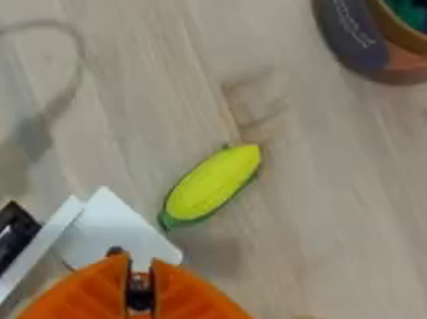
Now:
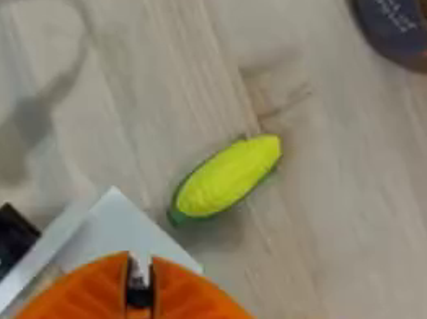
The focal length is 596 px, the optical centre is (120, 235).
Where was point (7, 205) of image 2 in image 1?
[12, 203]
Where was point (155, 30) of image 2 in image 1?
[143, 52]
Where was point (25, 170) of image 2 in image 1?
[28, 183]
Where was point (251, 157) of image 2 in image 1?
[234, 164]
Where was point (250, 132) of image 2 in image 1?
[232, 142]
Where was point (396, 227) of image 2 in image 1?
[371, 225]
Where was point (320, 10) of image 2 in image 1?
[292, 30]
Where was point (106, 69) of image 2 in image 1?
[99, 89]
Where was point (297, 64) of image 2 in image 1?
[273, 79]
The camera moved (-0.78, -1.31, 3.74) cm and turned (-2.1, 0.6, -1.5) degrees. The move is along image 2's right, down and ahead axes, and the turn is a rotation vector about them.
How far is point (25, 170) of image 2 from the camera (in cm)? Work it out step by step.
Same point in image 1: (28, 183)
Lens distortion: small
With the camera's turn undone = (28, 183) rotated by (2.1, -0.6, 1.5) degrees = (23, 158)
Shift in y = 158 - 170 = -12 px
Pixels from centre = 158 - 235 = -77 px
Depth = (focal length * move down - pixels from centre * move ahead) / shift = (596 * (-1.31) - (-77) * 3.74) / (-12) = (-780.76 - (-287.98)) / (-12) = -492.78 / (-12) = 41.1 cm
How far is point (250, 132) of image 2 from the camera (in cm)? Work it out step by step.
Same point in image 1: (232, 142)
Lens distortion: small
With the camera's turn undone = (232, 142) rotated by (2.1, -0.6, 1.5) degrees = (229, 123)
Shift in x = 229 - 250 = -21 px
Pixels from centre = 229 - 120 = 109 px
Depth = (focal length * move right - pixels from centre * move ahead) / shift = (596 * (-0.78) - 109 * 3.74) / (-21) = (-464.88 - 407.66) / (-21) = -872.54 / (-21) = 41.5 cm
